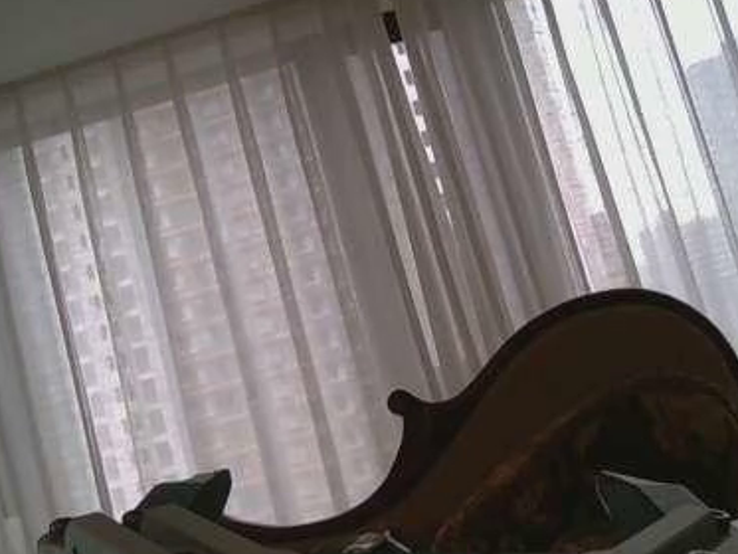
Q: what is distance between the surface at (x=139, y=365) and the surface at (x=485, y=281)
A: 1.17 m
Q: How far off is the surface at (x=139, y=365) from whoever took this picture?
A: 2.56 m
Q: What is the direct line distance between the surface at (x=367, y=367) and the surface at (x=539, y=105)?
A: 1.02 m
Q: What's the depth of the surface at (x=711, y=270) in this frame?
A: 2.42 m
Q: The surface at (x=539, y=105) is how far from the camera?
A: 2.55 m
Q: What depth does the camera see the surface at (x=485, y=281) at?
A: 2.49 m
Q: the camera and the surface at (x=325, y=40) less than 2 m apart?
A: Nope
